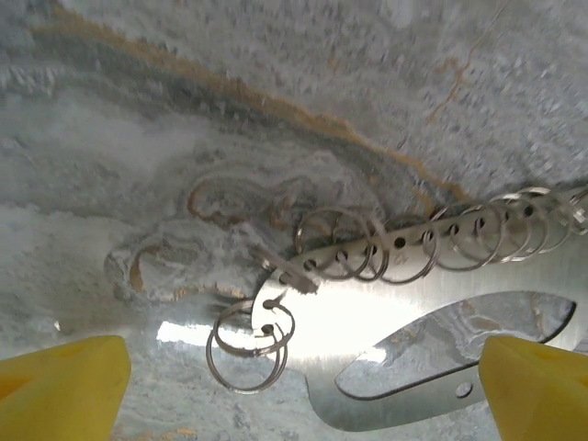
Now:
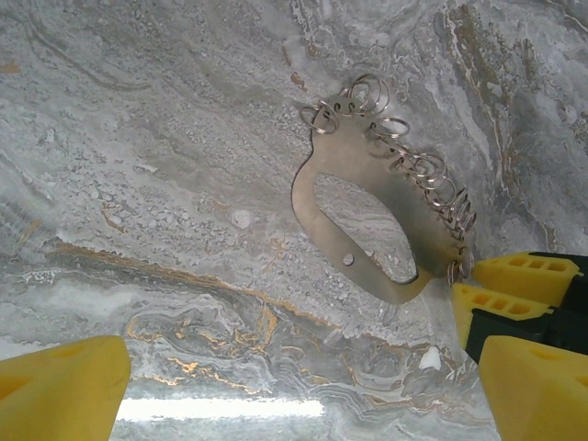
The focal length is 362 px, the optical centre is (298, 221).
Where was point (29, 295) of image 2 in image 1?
[11, 114]
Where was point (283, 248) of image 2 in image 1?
[464, 81]
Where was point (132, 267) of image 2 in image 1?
[197, 82]
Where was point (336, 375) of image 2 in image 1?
[515, 318]
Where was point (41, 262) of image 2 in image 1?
[27, 47]
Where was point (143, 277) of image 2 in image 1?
[217, 105]
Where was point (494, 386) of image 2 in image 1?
on the gripper
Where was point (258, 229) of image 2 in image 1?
[426, 35]
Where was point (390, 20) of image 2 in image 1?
out of view
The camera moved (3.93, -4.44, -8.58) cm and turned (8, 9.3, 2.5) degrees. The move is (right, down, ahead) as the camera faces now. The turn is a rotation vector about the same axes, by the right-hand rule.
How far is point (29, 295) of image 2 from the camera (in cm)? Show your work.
Match in image 1: (11, 114)
Lens distortion: small
Corrected for the turn = (11, 114) rotated by (-8, -9.3, -2.5) degrees = (-92, 170)
Disparity in y = 170 - 295 = -125 px
Pixels from centre = 170 - 221 = -51 px
Depth = (focal length * move down - pixels from centre * move ahead) / disparity = (362 * (-4.44) - (-51) * (-8.58)) / (-125) = (-1607.28 - 437.58) / (-125) = -2044.86 / (-125) = 16.4 cm
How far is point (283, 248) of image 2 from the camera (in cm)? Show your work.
Match in image 1: (464, 81)
Lens distortion: small
Corrected for the turn = (464, 81) rotated by (-8, -9.3, -2.5) degrees = (387, 137)
Disparity in y = 137 - 248 = -111 px
Pixels from centre = 137 - 221 = -84 px
Depth = (focal length * move down - pixels from centre * move ahead) / disparity = (362 * (-4.44) - (-84) * (-8.58)) / (-111) = (-1607.28 - 720.72) / (-111) = -2328 / (-111) = 21.0 cm
